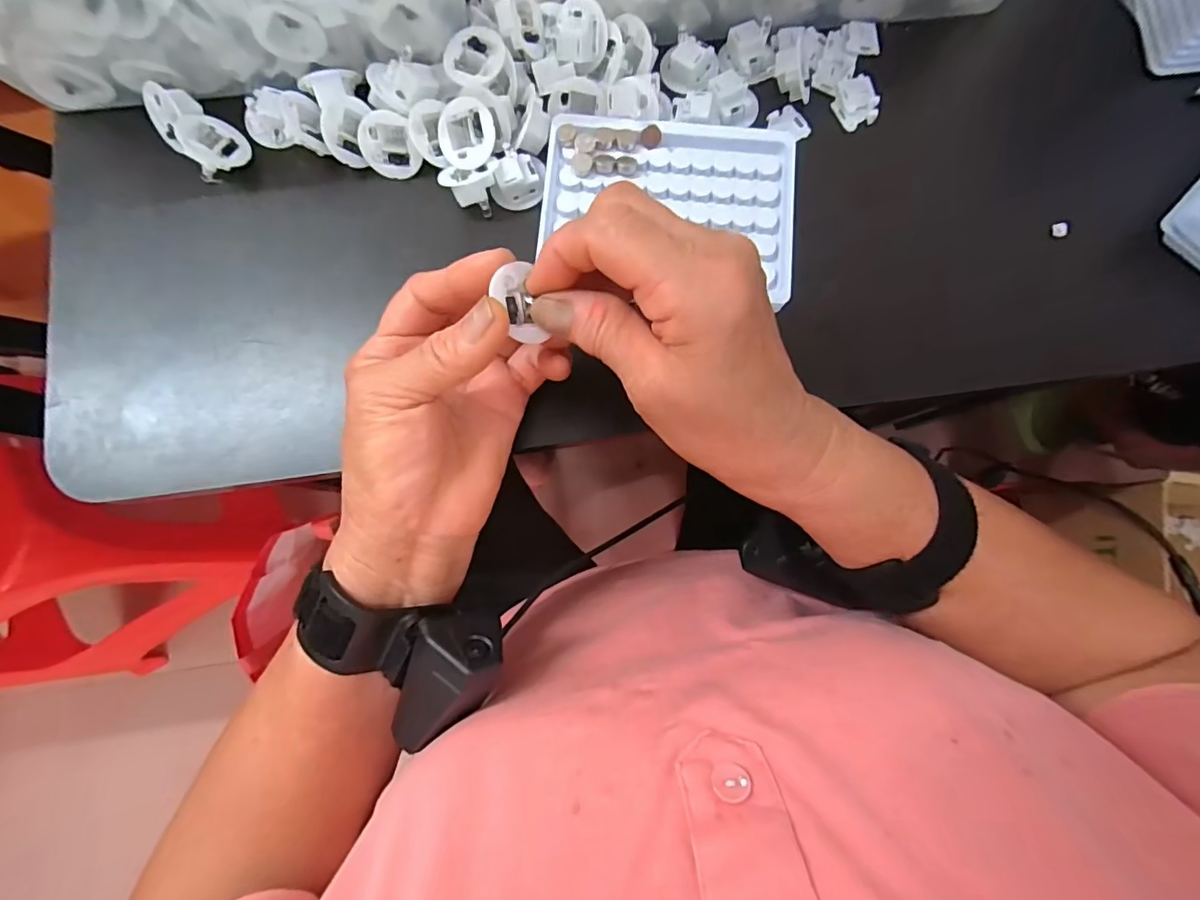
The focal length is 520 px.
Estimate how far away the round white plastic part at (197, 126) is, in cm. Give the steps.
Opposite edges: (145, 83), (236, 169)
Physical size: about 6.8 cm
Apparent size = sqrt((236 - 145)^2 + (169 - 83)^2) = 125 px
Distance from the camera = focal length * physical size / apparent size = 520 * 6.8 / 125 = 28.3 cm
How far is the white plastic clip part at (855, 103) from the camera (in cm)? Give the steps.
Opposite edges: (845, 78), (869, 125)
Physical size: about 3.0 cm
Apparent size = sqrt((869 - 845)^2 + (125 - 78)^2) = 53 px
Distance from the camera = focal length * physical size / apparent size = 520 * 3.0 / 53 = 29.4 cm
